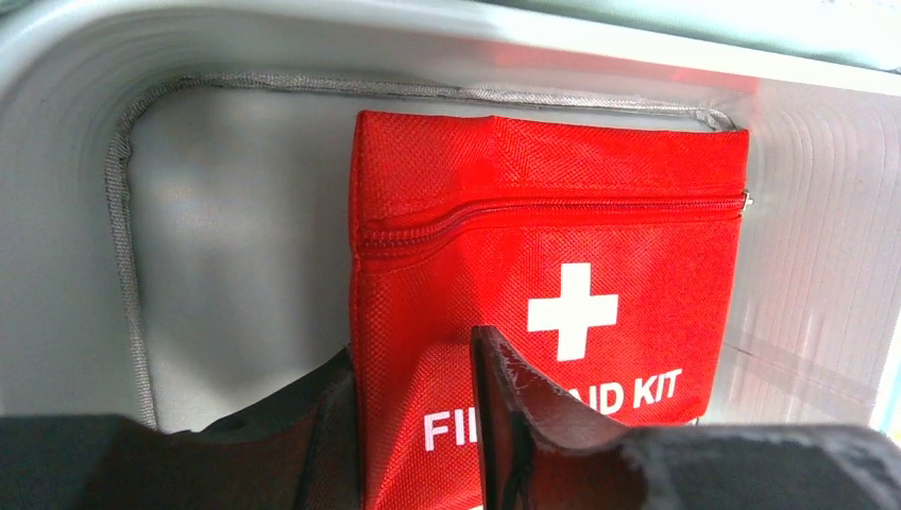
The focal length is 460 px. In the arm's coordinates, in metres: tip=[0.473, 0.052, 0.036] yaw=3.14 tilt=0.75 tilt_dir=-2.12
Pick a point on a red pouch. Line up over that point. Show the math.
Red pouch: at (548, 231)
Spot straight below the gripper: (433, 336)
Error right in the image ≈ 0.039 m
Error up in the image ≈ 0.033 m
Image right, in the arm's axes = (cos(yaw), sin(yaw)) = (cos(3.14), sin(3.14)) = (-1.000, 0.002)
Image up, in the arm's axes = (-sin(yaw), cos(yaw)) = (-0.002, -1.000)
Move = error right × image right + error up × image up = 0.039 × (-1.000, 0.002) + 0.033 × (-0.002, -1.000) = (-0.039, -0.033) m
Goal = tip + move = (0.473, 0.052) + (-0.039, -0.033) = (0.434, 0.019) m
Length of the move = √((-0.039)² + (-0.033)²) = 0.051 m
Lined up before moving (within 0.02 m)? 0.051 ≥ 0.02, so no
